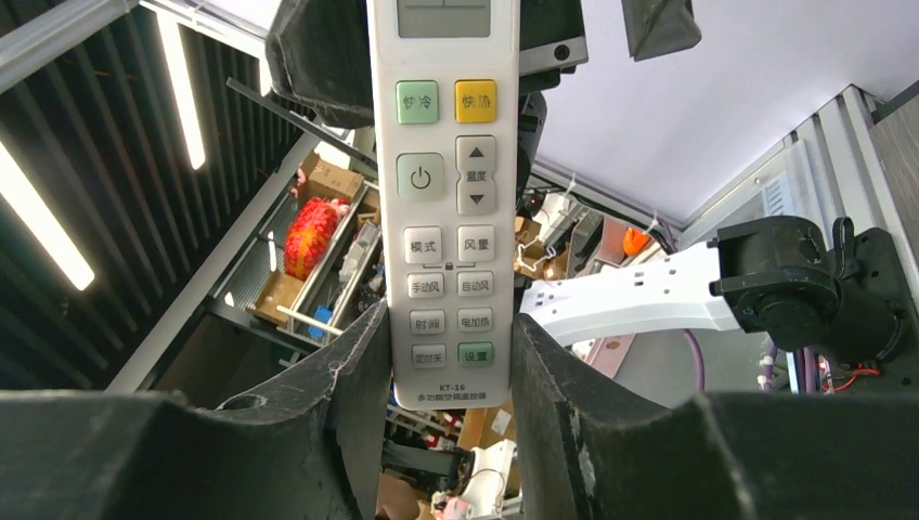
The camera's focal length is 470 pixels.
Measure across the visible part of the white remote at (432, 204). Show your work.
Actual size ≈ 3.4 cm
Edges: (382, 204), (515, 204)
Size in the image = 515 − 382 = 133 px
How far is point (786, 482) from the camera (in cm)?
3.1
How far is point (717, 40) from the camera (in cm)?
53.1
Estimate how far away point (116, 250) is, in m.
2.838
